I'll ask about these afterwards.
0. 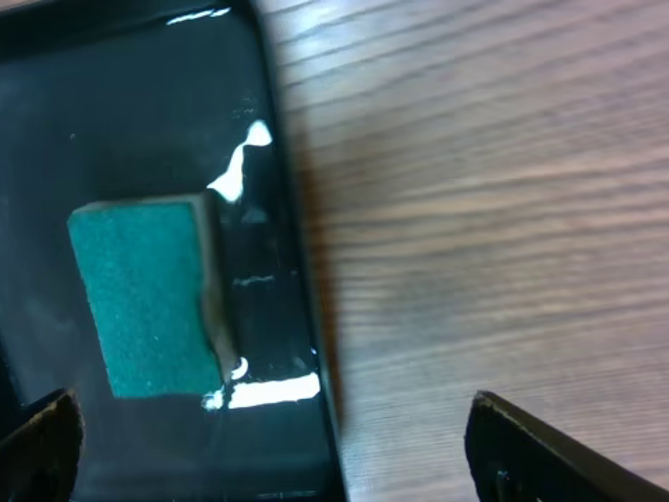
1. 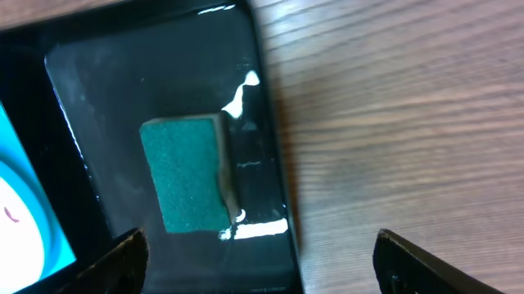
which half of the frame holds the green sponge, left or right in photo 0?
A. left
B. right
A

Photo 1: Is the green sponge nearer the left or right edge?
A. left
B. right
A

